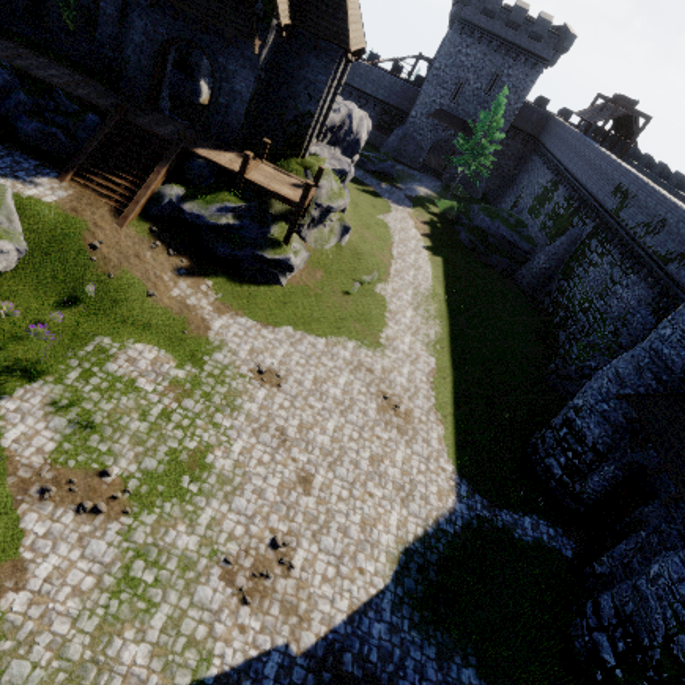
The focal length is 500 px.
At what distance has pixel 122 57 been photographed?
899 inches

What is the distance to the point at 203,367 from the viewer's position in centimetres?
1778

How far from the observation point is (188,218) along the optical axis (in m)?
21.0

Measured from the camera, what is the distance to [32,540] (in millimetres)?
11016

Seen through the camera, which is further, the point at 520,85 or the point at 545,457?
the point at 520,85

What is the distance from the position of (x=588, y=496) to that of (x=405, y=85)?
163 feet

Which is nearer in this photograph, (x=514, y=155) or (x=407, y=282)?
(x=407, y=282)

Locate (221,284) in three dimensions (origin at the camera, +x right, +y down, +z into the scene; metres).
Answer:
(-5.43, -2.60, 21.96)

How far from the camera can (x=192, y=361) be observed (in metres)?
17.8

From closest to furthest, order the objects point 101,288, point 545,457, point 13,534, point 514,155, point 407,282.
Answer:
point 13,534, point 101,288, point 545,457, point 407,282, point 514,155

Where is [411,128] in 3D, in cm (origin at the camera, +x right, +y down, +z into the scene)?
(735, -2341, 5571)

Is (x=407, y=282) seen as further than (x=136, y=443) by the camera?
Yes

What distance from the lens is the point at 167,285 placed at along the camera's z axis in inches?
780

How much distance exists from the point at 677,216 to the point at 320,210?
18.5 metres

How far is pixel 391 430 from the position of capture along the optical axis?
773 inches

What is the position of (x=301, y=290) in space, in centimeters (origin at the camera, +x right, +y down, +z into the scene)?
(-209, -257, 2467)

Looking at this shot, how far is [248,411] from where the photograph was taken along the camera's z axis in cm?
1709

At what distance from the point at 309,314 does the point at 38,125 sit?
1394 centimetres

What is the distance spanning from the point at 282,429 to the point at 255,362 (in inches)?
128

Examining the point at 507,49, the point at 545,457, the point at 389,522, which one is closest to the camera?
the point at 389,522

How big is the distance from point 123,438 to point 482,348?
20.3 m

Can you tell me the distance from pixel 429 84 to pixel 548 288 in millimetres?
27810

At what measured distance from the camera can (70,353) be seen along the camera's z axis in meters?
15.6
